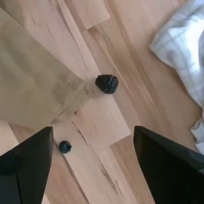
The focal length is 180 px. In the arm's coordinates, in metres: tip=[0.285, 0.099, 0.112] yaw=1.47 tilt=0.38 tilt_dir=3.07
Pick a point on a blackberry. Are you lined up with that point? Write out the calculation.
Blackberry: at (107, 84)
Where the gripper would land: (88, 118)
Gap right in the picture: about 0.021 m
Gap up in the picture: about 0.041 m
Picture right, in the arm's axes = (cos(yaw), sin(yaw)) = (cos(1.47), sin(1.47)) = (0.101, 0.995)
Picture up, in the arm's axes = (-sin(yaw), cos(yaw)) = (-0.995, 0.101)
Move = gap right * picture right + gap up * picture up = 0.021 * (0.101, 0.995) + 0.041 * (-0.995, 0.101) = (-0.039, 0.025) m
New position = tip + move = (0.285, 0.099) + (-0.039, 0.025) = (0.246, 0.124) m
Length of the move = sqrt((-0.039)^2 + 0.025^2) = 0.046 m
Lined up (within 0.02 m)? 0.046 >= 0.02, so no
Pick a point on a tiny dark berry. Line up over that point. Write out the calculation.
Tiny dark berry: at (64, 148)
Where the gripper would land: (88, 118)
Gap right in the picture: about -0.030 m
Gap up in the picture: about -0.035 m
Picture right, in the arm's axes = (cos(yaw), sin(yaw)) = (cos(1.47), sin(1.47)) = (0.101, 0.995)
Picture up, in the arm's axes = (-sin(yaw), cos(yaw)) = (-0.995, 0.101)
Move = gap right * picture right + gap up * picture up = -0.030 * (0.101, 0.995) + (-0.035) * (-0.995, 0.101) = (0.032, -0.033) m
New position = tip + move = (0.285, 0.099) + (0.032, -0.033) = (0.317, 0.066) m
Length of the move = sqrt(0.032^2 + (-0.033)^2) = 0.046 m
Already lined up (within 0.02 m)? 0.046 >= 0.02, so no
